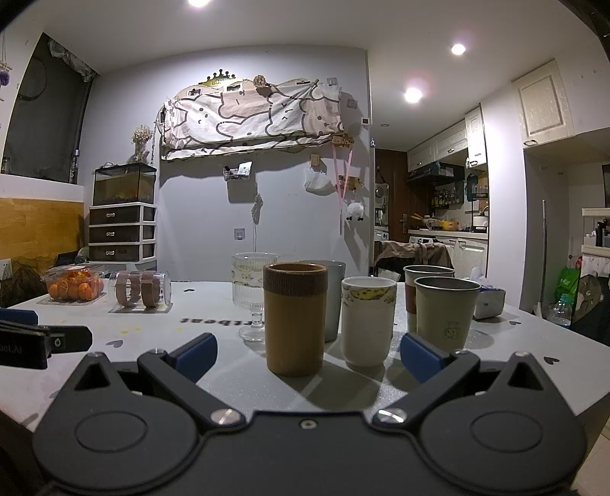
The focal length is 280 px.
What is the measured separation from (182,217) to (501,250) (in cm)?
201.6

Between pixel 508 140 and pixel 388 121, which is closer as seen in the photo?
pixel 508 140

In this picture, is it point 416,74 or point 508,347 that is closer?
point 508,347

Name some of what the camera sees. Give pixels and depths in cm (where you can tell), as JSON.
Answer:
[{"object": "ribbed stemmed glass", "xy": [252, 294]}, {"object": "brown bamboo cup", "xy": [296, 319], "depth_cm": 28.7}, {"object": "white ceramic cup", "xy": [368, 321], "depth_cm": 30.0}, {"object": "grey cup", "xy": [334, 298]}, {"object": "tissue box", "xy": [490, 301], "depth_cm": 45.9}, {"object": "clear jar", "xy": [141, 292]}]

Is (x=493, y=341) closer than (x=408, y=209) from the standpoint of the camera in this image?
Yes

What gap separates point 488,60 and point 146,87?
2044 mm

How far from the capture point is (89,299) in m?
0.509

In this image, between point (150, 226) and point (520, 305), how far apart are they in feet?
7.257

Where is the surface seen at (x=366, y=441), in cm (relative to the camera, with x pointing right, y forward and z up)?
(1.1, 4.8, -3.5)

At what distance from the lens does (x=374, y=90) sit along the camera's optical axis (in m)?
1.806

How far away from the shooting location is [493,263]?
175.7 cm

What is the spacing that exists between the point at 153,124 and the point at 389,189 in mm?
2898

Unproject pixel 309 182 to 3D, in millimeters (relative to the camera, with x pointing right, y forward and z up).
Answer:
(-8, 1354, 404)

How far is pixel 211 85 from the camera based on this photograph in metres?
1.246

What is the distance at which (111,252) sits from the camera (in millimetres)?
1112

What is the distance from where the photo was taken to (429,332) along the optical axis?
11.46 inches

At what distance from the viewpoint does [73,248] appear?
1.189 meters

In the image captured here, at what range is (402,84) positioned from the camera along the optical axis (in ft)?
5.464
